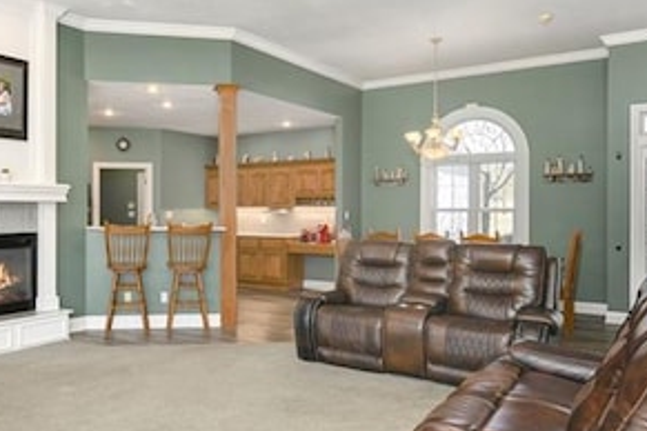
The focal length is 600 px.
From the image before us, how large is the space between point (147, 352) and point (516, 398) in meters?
3.31

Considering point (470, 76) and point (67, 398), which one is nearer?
point (67, 398)

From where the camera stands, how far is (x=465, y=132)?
8780 millimetres

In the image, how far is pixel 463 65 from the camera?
846cm

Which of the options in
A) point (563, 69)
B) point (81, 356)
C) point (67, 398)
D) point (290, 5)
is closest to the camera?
point (67, 398)

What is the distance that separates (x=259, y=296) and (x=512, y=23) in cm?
481

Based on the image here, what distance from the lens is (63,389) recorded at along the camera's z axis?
383 centimetres

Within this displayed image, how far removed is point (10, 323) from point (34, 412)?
5.82 ft

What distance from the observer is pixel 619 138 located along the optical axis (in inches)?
290

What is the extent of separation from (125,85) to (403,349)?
3929mm

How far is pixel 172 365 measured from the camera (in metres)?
4.62

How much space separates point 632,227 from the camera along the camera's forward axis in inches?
285

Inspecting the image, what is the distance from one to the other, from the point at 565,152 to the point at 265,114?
384cm

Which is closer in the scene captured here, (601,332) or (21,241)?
(21,241)

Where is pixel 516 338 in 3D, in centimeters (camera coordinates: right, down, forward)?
(125, 84, 435)

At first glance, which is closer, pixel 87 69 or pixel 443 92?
pixel 87 69

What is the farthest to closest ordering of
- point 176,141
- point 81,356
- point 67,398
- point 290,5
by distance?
point 176,141, point 290,5, point 81,356, point 67,398

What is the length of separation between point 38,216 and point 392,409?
3617mm

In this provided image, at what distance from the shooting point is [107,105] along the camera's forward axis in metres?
7.66

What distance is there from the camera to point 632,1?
6.14m

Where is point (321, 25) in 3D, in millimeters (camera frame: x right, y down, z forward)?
(-86, -1992, 6378)

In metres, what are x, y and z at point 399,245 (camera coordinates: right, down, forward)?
(0.57, 0.25, 5.21)

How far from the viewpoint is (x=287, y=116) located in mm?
8690
